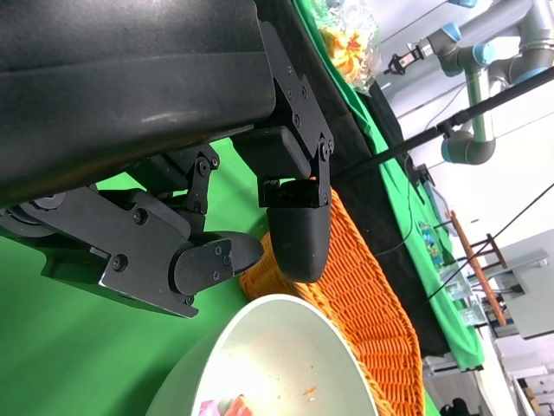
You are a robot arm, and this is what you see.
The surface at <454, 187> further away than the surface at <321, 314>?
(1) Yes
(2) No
1
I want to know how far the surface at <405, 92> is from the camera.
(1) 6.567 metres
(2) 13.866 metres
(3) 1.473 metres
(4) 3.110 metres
3
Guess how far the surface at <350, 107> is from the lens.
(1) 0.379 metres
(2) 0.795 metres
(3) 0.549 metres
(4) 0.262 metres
2
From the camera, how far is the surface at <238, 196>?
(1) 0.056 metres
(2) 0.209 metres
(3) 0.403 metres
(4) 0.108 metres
3
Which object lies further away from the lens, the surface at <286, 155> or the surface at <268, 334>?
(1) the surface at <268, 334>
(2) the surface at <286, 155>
1
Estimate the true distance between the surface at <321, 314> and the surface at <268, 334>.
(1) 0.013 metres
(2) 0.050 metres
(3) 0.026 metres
2
